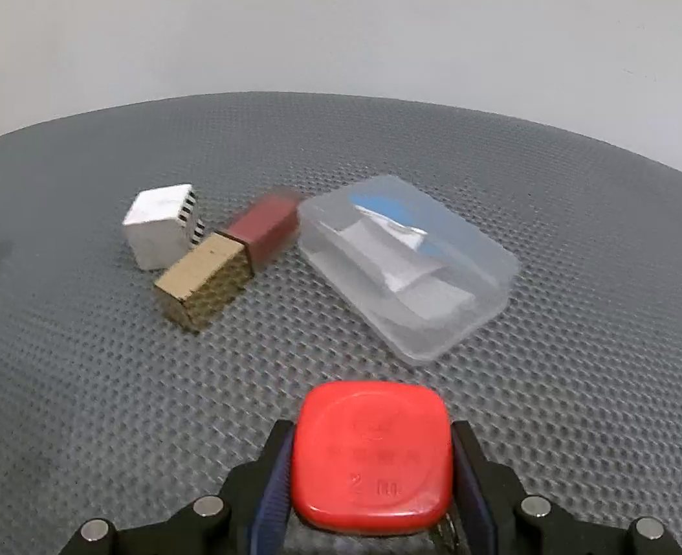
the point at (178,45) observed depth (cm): 43.6
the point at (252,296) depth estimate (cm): 19.4
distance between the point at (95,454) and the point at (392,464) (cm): 12.8
